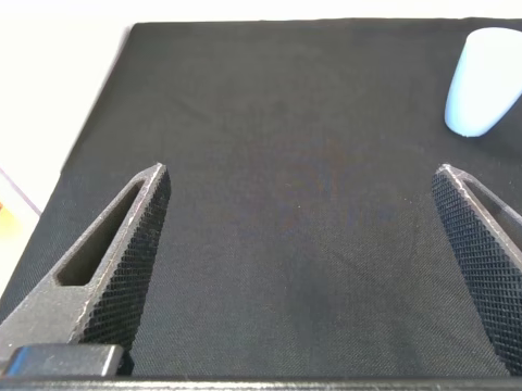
Q: depth from camera for the blue cup at pixel [491, 82]
Report lengths in centimetres. Just the number.
A: 35.3
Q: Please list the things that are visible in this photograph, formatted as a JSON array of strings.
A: ["light blue cup", "black cloth", "two gripper fingers", "white surface"]
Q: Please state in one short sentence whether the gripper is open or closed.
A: The gripper is open.
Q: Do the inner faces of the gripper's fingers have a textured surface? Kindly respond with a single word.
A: Yes
Q: Please work out how wide the blue cup at pixel [491, 82] is. Report lengths in centimetres. Just the number.
A: 7.4
